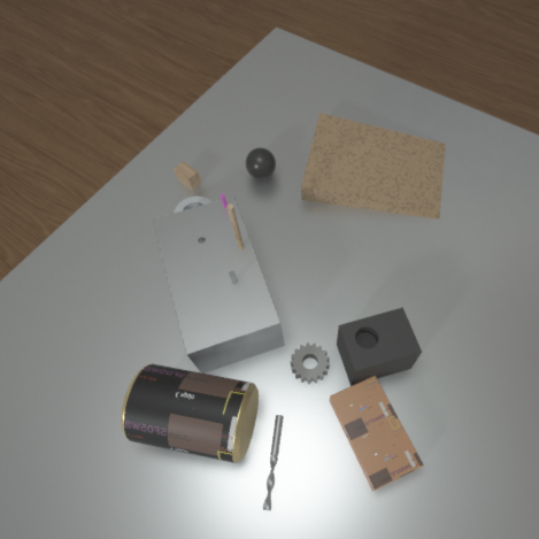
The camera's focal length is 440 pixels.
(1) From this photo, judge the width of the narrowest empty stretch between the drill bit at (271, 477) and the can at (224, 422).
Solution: 19 mm.
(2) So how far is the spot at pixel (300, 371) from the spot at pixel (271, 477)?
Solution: 106 mm.
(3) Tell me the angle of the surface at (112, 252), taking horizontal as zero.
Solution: 0°.
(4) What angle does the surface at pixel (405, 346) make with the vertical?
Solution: 90°.
